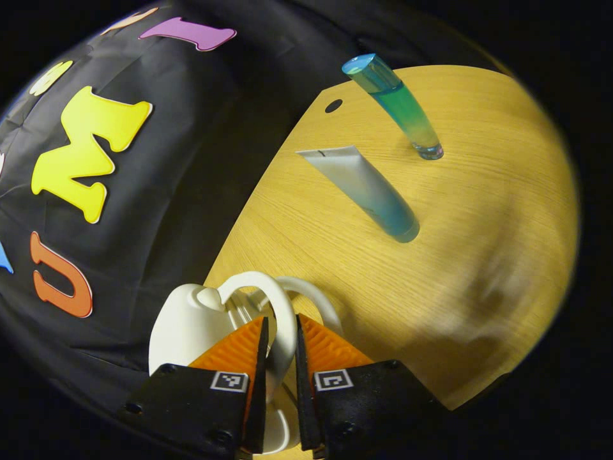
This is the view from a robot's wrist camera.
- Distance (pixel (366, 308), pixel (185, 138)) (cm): 51.5
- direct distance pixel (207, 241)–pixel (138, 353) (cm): 61.1
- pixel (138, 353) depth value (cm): 42.4
